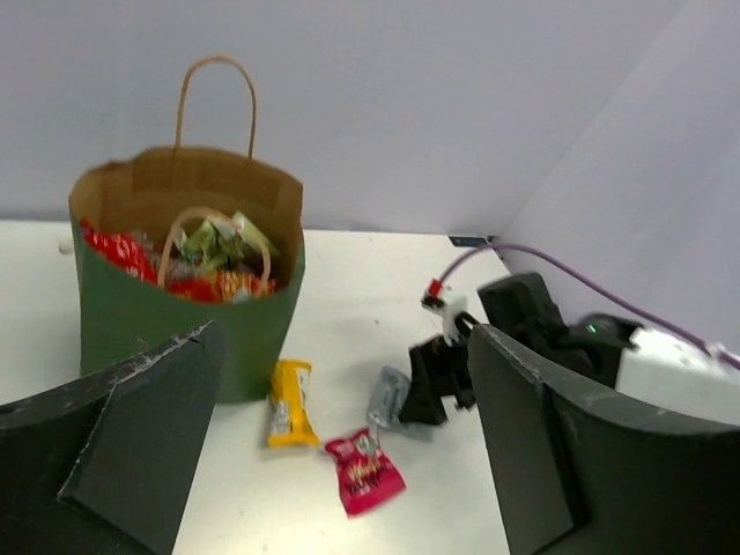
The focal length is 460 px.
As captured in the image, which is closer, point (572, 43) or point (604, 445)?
point (604, 445)

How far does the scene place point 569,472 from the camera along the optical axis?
3.04 inches

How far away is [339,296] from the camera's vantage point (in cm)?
76.6

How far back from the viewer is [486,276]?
962mm

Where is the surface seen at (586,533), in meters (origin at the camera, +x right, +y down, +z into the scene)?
(0.037, 0.041, 0.074)

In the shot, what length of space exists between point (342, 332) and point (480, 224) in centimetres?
48.8

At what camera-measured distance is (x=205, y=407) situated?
13.2 centimetres

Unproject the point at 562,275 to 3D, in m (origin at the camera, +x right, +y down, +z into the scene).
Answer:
(0.425, -0.013, 0.954)

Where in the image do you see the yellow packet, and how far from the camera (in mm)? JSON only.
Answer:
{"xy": [290, 402], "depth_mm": 562}

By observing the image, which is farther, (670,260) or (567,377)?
(670,260)

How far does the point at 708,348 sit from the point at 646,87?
0.595 metres

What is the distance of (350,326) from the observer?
73.1 cm

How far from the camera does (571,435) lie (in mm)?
76

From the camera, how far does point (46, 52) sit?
0.501 meters

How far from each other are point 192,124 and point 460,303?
0.439m

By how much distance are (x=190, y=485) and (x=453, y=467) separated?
573mm

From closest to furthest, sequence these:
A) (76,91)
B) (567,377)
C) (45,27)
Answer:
(567,377) → (45,27) → (76,91)

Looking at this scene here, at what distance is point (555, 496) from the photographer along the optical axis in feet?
0.271
